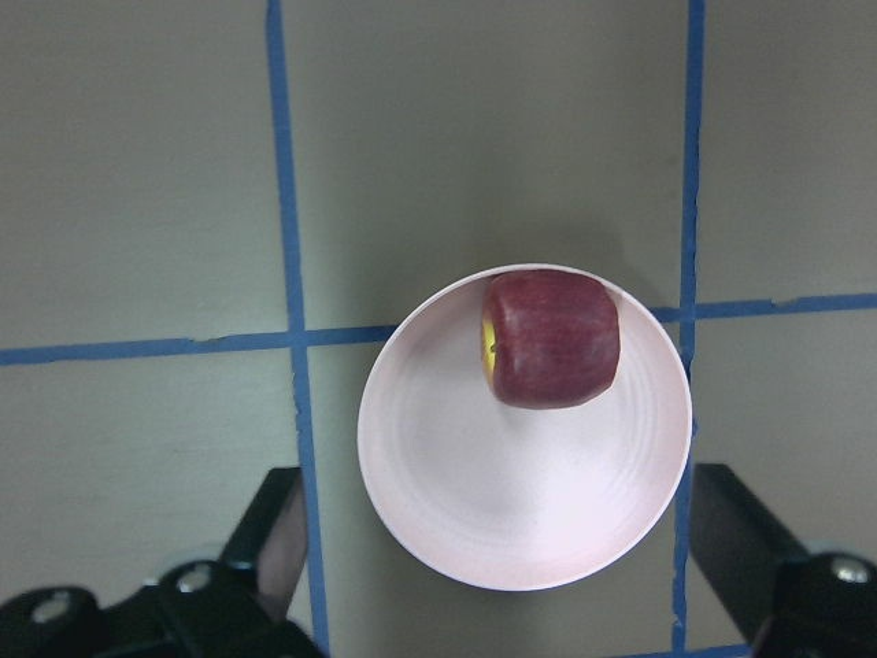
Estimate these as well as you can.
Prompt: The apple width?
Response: 7.4cm

